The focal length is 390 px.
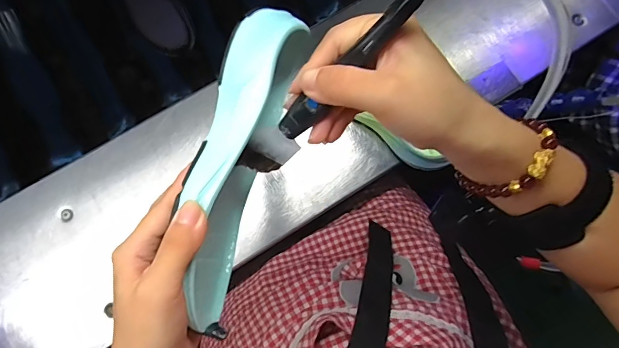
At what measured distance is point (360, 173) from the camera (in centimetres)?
53.3

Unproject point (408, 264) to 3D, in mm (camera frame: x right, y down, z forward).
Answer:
(115, 107, 480)

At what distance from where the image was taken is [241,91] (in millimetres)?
252

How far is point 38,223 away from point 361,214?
0.440 metres

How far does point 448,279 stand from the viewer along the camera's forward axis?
47.0cm

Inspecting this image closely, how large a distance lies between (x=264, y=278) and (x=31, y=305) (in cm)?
29.5

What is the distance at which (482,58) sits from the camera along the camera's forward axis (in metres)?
0.587

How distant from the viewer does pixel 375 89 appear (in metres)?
0.202

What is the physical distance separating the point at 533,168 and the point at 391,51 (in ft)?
0.350

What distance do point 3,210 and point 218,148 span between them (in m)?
0.416

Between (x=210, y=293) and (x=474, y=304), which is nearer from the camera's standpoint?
(x=210, y=293)

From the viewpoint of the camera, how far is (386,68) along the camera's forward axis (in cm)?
21.4

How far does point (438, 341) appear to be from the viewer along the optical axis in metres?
0.365

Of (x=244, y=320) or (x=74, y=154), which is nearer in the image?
(x=244, y=320)

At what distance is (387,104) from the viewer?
205mm

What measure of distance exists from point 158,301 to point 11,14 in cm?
66.0

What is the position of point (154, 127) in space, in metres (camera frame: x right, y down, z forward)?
(-0.213, -0.063, 0.509)

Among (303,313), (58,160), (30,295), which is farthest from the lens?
(58,160)

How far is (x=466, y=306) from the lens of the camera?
0.428m

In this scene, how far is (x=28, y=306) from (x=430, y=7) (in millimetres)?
692

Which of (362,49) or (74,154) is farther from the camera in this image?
(74,154)

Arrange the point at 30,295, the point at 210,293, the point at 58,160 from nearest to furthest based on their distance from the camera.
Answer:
the point at 210,293 < the point at 30,295 < the point at 58,160

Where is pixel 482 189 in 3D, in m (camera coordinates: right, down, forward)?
(0.110, 0.010, 0.263)
